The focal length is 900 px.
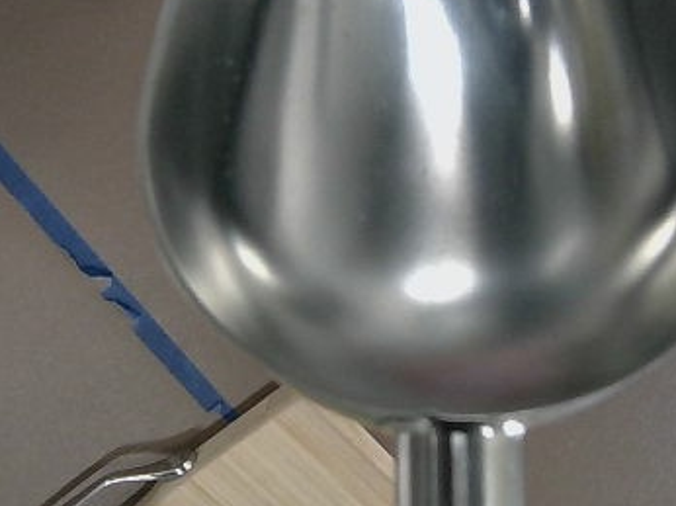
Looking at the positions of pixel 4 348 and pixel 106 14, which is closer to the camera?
pixel 106 14

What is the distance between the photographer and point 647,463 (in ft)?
1.32

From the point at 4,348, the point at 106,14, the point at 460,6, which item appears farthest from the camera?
the point at 4,348

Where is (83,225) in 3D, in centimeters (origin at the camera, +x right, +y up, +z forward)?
(-9.7, 1.0, 35.1)

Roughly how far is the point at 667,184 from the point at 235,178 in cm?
5.6

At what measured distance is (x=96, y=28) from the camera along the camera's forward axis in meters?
0.32

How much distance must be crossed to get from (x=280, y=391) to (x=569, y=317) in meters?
0.27

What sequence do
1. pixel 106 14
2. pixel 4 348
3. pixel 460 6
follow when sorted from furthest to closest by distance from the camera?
pixel 4 348 > pixel 106 14 > pixel 460 6

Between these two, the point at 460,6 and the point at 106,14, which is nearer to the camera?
the point at 460,6

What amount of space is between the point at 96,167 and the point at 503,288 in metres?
0.26

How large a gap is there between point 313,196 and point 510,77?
0.092ft

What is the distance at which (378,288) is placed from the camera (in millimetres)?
112

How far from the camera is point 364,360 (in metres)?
0.12

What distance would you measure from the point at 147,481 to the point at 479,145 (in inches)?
12.32

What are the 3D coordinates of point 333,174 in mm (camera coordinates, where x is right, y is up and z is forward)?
(-1, 10, 113)

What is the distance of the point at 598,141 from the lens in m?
0.11

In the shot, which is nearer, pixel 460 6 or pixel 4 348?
pixel 460 6

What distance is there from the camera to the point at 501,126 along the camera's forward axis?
4.33 inches

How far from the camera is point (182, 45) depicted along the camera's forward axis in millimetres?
125

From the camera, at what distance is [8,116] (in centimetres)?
33.4

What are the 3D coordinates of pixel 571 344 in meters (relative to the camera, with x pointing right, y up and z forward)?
(0.030, -0.012, 0.114)

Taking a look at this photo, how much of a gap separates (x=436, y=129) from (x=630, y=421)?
320 millimetres

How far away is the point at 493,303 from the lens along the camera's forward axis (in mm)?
111
